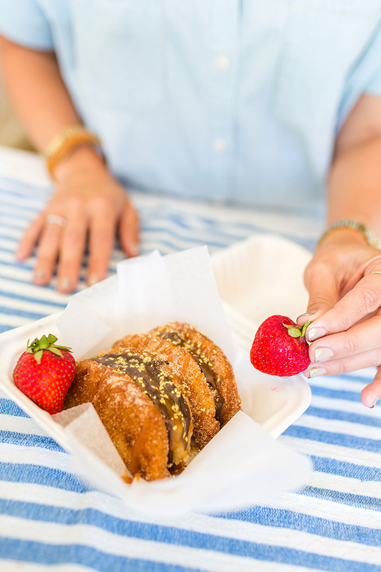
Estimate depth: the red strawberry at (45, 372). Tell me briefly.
Roughly 37.1 centimetres.
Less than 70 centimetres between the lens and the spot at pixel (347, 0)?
Yes
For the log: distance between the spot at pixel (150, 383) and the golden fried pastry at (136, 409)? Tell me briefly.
Estimated: 2.1 centimetres.
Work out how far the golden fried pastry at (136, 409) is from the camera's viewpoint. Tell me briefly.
36.3 centimetres or so.
